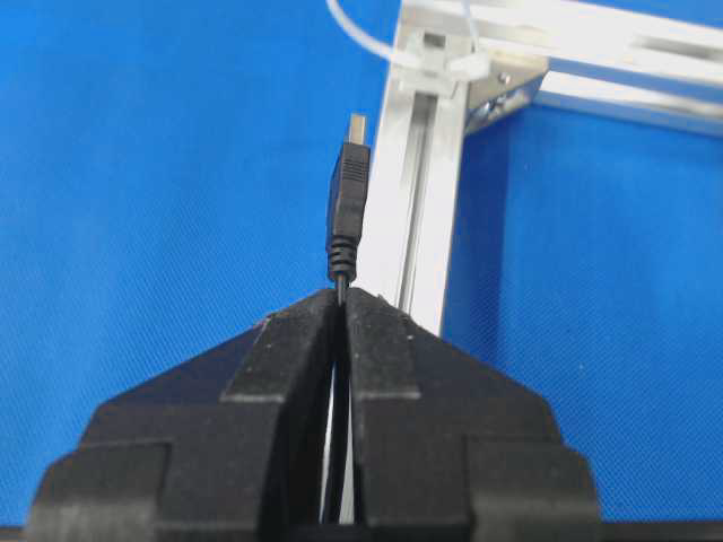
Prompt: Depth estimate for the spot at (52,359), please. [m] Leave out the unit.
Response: 0.234

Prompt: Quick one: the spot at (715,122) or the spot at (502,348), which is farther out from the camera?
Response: spot at (715,122)

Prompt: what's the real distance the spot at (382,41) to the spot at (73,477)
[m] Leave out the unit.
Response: 0.267

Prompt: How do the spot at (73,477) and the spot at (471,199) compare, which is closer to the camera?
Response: spot at (73,477)

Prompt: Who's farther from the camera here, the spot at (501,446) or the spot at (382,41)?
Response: spot at (382,41)

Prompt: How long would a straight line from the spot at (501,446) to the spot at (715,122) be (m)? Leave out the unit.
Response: 0.255

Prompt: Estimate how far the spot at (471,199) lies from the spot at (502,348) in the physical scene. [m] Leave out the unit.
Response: 0.059

